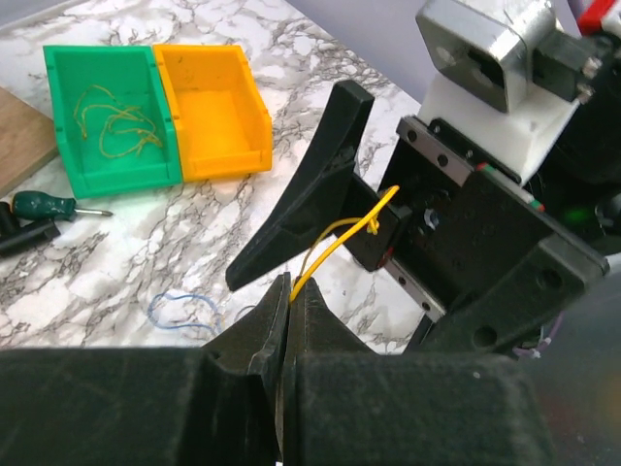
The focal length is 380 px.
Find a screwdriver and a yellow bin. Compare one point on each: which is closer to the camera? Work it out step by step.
Screwdriver: at (31, 204), depth ≈ 40.9 cm
Yellow bin: at (220, 116), depth ≈ 56.7 cm
Comparison: 40.9 < 56.7
Closer: screwdriver
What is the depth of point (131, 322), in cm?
41.7
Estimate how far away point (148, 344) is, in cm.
41.2
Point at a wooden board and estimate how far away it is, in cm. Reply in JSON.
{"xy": [26, 131], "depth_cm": 46.1}
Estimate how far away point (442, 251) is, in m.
0.18
